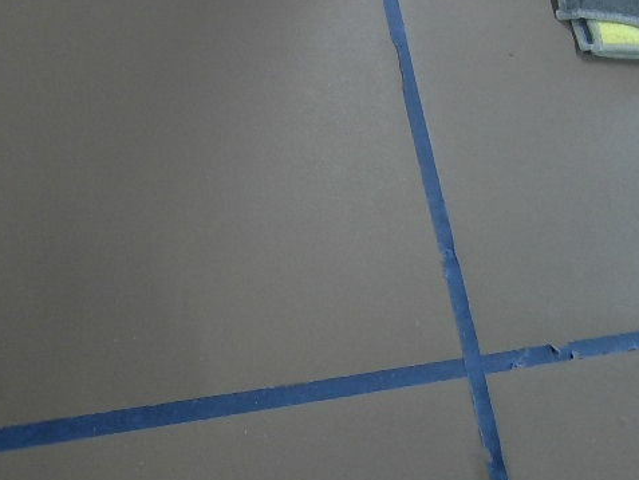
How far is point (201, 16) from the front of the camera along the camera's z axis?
349 millimetres

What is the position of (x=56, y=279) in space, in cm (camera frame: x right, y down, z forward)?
(-12.0, 1.8, 29.2)

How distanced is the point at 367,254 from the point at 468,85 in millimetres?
127

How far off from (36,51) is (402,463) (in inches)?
10.78

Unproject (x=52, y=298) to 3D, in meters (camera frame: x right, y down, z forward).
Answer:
(-0.121, 0.026, 0.289)

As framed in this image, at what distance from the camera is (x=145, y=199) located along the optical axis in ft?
1.020

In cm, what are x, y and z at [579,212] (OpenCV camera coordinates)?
(15.3, -1.6, 36.1)

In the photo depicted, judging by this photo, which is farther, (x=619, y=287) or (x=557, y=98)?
(x=557, y=98)

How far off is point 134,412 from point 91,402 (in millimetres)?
19

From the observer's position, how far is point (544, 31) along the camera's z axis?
15.62 inches

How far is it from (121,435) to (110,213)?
0.103 meters

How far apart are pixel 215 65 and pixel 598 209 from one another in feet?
0.774

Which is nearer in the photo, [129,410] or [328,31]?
[129,410]

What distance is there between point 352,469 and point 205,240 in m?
0.131

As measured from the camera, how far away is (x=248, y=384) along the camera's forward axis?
294 millimetres

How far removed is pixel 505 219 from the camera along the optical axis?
0.349m

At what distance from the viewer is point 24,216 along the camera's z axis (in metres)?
0.297

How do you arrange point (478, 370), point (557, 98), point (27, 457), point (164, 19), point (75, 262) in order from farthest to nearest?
1. point (557, 98)
2. point (164, 19)
3. point (478, 370)
4. point (75, 262)
5. point (27, 457)

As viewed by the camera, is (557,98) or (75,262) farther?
(557,98)

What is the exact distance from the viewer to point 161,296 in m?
0.298

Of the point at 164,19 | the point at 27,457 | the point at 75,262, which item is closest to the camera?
the point at 27,457

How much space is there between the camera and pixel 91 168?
31.0 centimetres

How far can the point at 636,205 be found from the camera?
0.370 metres
